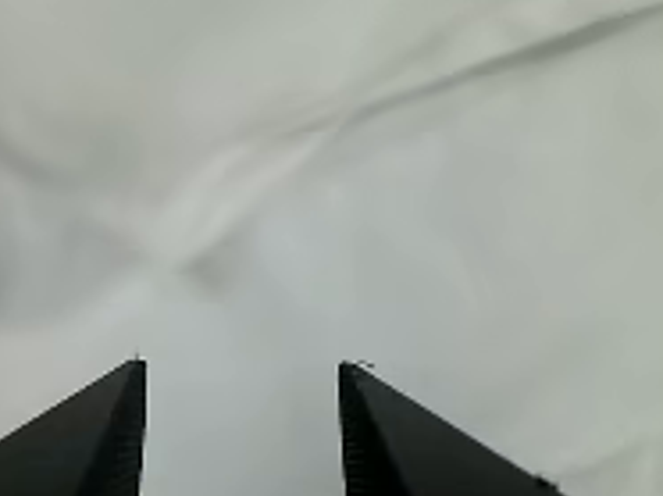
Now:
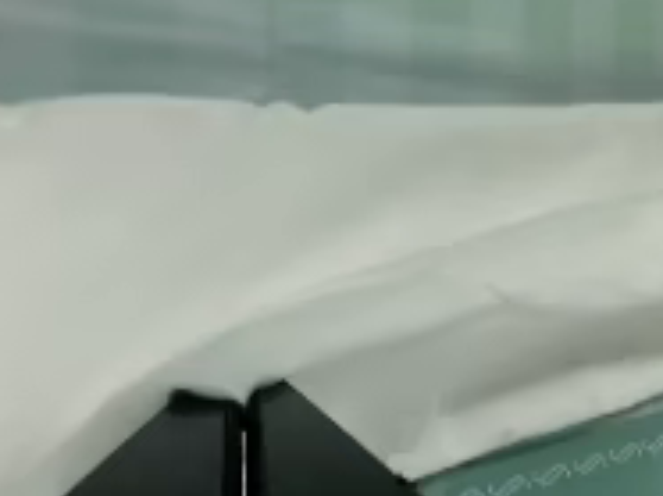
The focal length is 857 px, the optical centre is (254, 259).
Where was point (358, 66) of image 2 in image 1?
out of view
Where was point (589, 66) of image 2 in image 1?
out of view
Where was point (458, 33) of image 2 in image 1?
out of view
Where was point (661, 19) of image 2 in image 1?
out of view
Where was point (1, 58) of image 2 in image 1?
out of view
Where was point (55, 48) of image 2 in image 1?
out of view
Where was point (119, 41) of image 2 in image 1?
out of view
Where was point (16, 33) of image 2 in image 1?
out of view
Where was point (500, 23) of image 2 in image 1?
out of view
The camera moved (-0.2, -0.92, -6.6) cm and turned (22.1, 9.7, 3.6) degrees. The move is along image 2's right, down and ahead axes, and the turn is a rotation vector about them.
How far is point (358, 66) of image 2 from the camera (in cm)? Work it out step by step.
In image 1: out of view, so can't triangulate
Estimated depth ≈ 36.3 cm
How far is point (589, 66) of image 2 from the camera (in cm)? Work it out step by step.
In image 1: out of view, so can't triangulate
Estimated depth ≈ 45.8 cm
